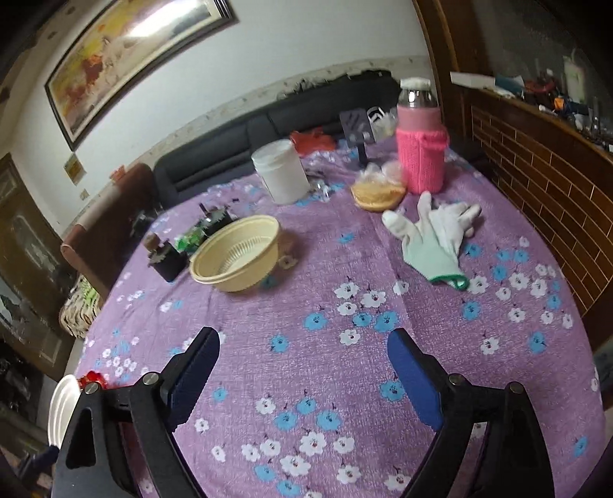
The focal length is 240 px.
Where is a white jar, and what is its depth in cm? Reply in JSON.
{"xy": [277, 163], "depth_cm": 38.2}
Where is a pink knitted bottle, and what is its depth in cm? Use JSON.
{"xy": [422, 137], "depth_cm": 26.3}
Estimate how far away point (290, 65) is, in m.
1.106
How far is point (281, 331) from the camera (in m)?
0.265
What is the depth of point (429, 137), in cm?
26.0
